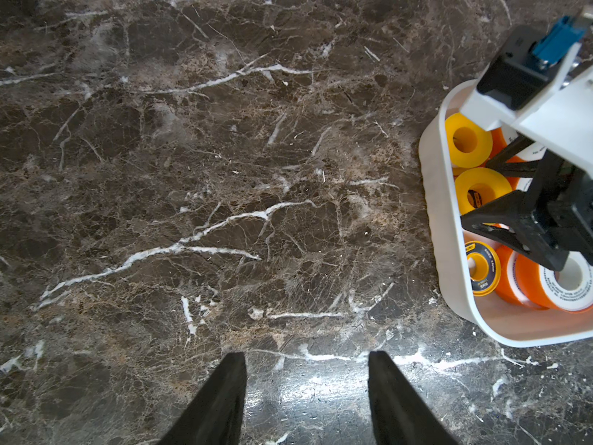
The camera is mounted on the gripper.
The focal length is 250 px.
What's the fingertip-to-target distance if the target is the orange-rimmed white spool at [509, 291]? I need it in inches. 11.2 in.
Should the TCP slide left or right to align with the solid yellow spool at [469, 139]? Right.
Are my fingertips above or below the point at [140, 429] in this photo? Above.
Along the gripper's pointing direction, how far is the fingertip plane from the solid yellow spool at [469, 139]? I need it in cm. 22.4 cm.
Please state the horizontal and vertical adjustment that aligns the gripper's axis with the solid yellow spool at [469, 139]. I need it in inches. Right by 7.2 in and up by 1.5 in.
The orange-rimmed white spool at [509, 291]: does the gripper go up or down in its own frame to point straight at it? Down.
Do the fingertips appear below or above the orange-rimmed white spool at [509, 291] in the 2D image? Below.
